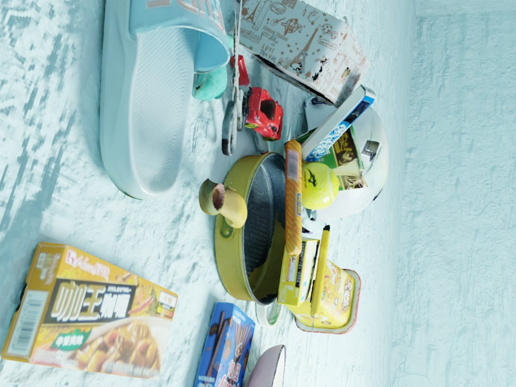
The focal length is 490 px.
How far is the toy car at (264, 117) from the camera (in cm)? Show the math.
Endpoints: (264, 89), (265, 139)
Physical span ≈ 6.4 cm
Span in the image = √((265 − 264)² + (139 − 89)²) = 50 px
Distance = focal length × physical span ÷ span in the image = 490 × 6.4 ÷ 50 = 62.7 cm
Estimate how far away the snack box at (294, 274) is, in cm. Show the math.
Endpoints: (303, 237), (292, 305)
Physical span ≈ 9.7 cm
Span in the image = √((303 − 292)² + (305 − 237)²) = 69 px
Distance = focal length × physical span ÷ span in the image = 490 × 9.7 ÷ 69 = 68.9 cm
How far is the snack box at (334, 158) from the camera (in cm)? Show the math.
Endpoints: (350, 127), (365, 187)
Physical span ≈ 9.3 cm
Span in the image = √((365 − 350)² + (187 − 127)²) = 62 px
Distance = focal length × physical span ÷ span in the image = 490 × 9.3 ÷ 62 = 73.5 cm
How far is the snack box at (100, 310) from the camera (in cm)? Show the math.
Endpoints: (21, 298), (168, 334)
Physical span ≈ 11.4 cm
Span in the image = √((168 − 21)² + (334 − 298)²) = 151 px
Distance = focal length × physical span ÷ span in the image = 490 × 11.4 ÷ 151 = 37.0 cm
